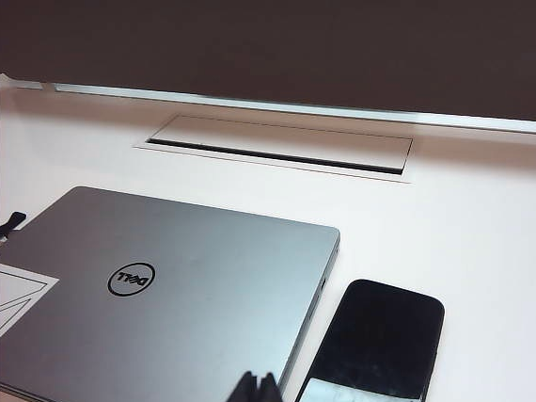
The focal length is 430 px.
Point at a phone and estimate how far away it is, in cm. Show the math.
Location: (361, 399)
Endpoints: (314, 360), (427, 389)
Size in pixels = √((427 − 314)² + (389 − 360)²) = 117 px
True size ≈ 8.0 cm
Distance from the camera = focal length × true size / size in pixels = 430 × 8.0 / 117 = 29.4 cm
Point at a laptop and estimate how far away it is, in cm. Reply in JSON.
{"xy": [177, 297], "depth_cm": 35.9}
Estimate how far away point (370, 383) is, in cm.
29.6
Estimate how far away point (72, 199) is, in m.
0.485
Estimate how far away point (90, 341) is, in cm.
33.0
